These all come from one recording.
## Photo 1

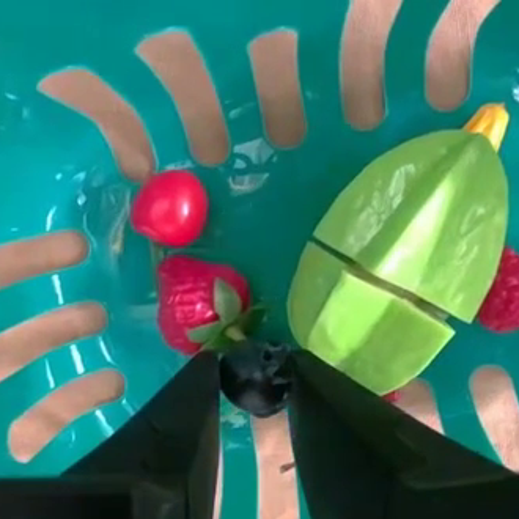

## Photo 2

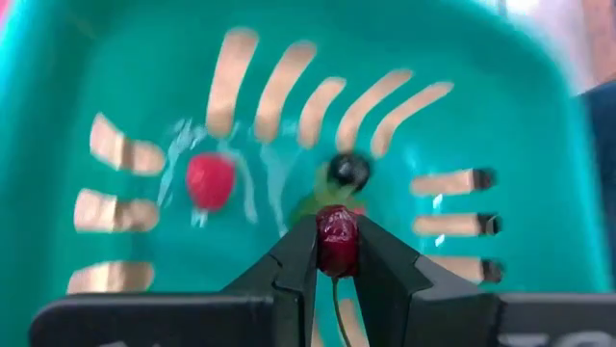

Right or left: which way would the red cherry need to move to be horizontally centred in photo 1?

right

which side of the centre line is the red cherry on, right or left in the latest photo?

left

